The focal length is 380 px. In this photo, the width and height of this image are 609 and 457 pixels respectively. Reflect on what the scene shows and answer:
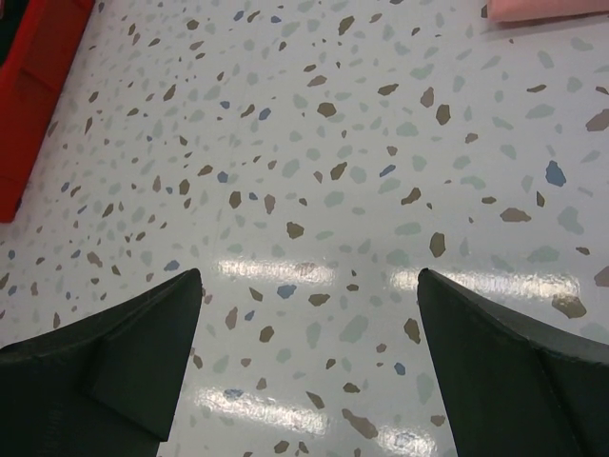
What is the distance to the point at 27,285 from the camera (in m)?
0.46

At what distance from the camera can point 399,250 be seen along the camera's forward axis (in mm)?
311

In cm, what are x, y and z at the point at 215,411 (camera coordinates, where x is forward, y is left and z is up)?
(32.9, 8.6, -15.7)

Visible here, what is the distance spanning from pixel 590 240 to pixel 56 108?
2.180 feet

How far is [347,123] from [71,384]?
13.06 inches

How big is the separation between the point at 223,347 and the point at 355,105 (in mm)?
262

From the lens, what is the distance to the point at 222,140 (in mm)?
412

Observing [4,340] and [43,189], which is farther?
[43,189]

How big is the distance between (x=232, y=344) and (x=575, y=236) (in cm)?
29.1

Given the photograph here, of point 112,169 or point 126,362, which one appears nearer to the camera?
point 126,362

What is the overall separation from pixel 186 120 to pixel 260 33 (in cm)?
13.3

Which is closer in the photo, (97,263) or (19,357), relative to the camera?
(19,357)

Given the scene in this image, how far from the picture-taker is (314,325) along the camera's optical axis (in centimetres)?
31.9

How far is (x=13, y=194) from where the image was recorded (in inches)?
19.73

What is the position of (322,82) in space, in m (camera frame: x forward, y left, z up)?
(0.386, -0.010, 0.157)

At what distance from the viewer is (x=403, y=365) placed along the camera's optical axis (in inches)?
11.26

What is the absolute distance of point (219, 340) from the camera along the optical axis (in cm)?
34.7

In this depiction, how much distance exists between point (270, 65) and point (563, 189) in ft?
1.03

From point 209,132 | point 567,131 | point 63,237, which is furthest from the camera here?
point 63,237

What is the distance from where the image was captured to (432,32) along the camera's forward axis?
1.168 feet

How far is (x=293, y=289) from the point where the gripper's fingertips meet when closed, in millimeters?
189

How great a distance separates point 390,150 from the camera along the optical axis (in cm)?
33.8

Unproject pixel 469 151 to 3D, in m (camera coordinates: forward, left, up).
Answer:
(0.313, -0.132, 0.069)

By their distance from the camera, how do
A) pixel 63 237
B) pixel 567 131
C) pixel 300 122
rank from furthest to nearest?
pixel 63 237 > pixel 300 122 > pixel 567 131

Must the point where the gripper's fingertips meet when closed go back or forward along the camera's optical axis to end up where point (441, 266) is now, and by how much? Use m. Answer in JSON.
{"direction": "forward", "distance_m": 0.147}

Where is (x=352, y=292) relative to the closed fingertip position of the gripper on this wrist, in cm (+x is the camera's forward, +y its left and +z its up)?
(16.6, -3.5, -3.1)

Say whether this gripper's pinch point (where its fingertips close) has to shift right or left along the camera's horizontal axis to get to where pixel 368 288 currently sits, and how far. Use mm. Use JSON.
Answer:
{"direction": "right", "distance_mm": 48}
